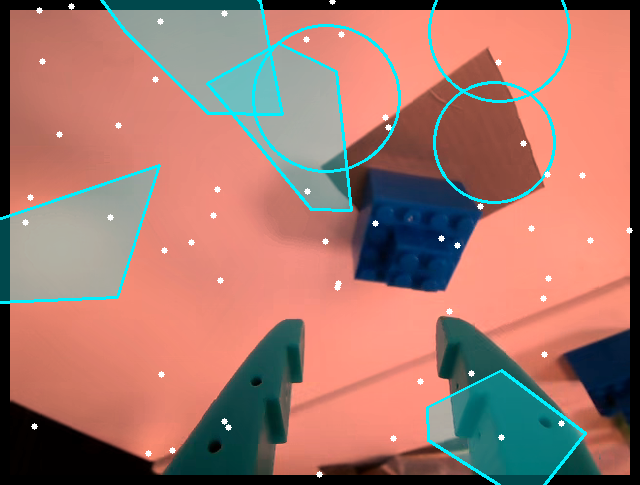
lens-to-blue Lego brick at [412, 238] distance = 8.9 centimeters
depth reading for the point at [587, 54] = 8.2 centimeters
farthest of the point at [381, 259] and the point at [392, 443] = the point at [392, 443]
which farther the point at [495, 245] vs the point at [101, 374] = the point at [101, 374]
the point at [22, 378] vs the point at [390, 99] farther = the point at [22, 378]
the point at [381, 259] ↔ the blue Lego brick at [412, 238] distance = 1.2 centimeters
